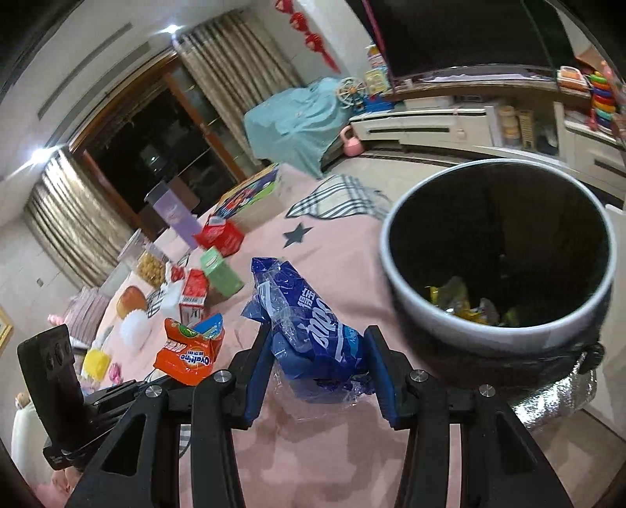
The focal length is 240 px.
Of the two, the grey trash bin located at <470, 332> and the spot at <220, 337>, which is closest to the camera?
the grey trash bin located at <470, 332>

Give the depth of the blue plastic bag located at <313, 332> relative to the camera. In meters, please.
approx. 0.104m

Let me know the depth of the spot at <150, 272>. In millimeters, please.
approx. 509mm

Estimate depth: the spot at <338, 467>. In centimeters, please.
approx. 11.0cm

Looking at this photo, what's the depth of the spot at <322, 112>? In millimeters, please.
approx. 1622mm

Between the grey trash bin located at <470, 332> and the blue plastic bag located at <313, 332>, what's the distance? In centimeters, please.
approx. 8.0cm

